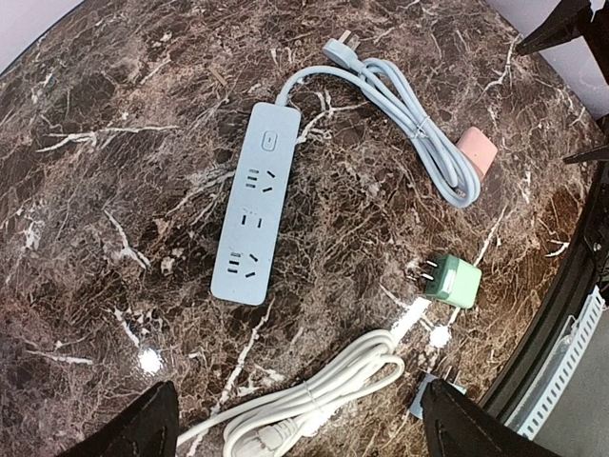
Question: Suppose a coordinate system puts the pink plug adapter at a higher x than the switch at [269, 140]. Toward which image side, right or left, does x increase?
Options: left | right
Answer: right

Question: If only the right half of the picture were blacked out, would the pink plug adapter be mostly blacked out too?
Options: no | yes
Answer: yes

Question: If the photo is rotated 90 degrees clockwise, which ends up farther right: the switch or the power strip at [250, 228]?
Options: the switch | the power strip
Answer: the switch

